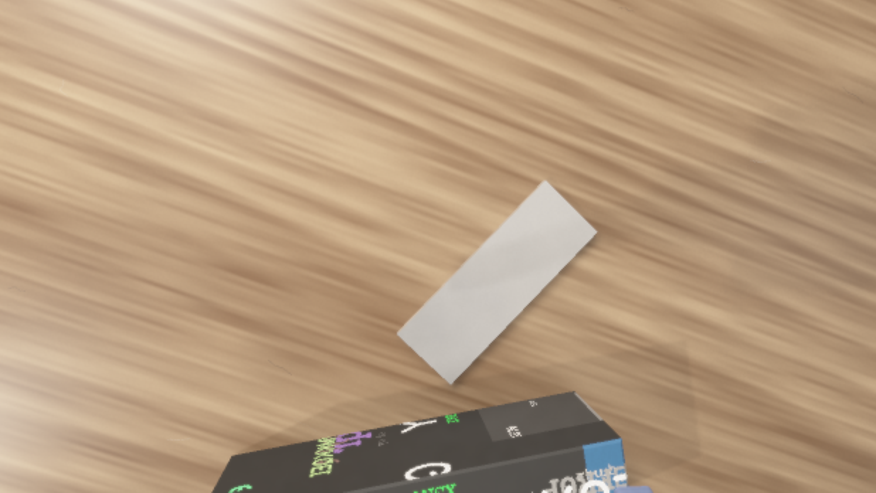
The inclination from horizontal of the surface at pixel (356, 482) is 90 degrees.
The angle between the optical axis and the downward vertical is 7 degrees.
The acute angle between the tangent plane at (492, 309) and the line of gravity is 90 degrees.
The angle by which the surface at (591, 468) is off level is 0 degrees.
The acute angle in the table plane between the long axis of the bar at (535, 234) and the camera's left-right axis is 46 degrees.
